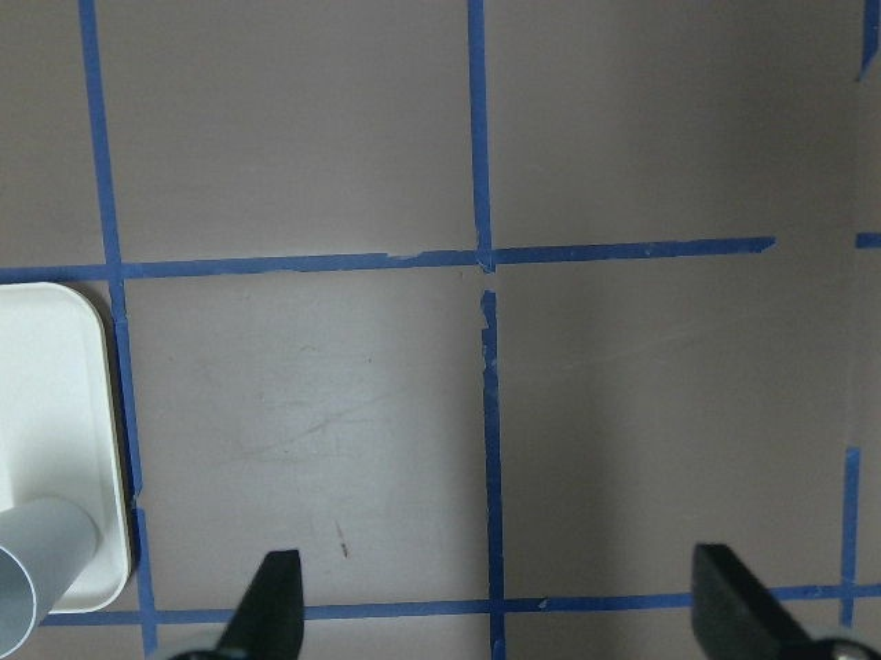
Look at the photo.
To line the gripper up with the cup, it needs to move 25.3 cm to the left.
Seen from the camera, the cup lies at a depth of 38.4 cm.
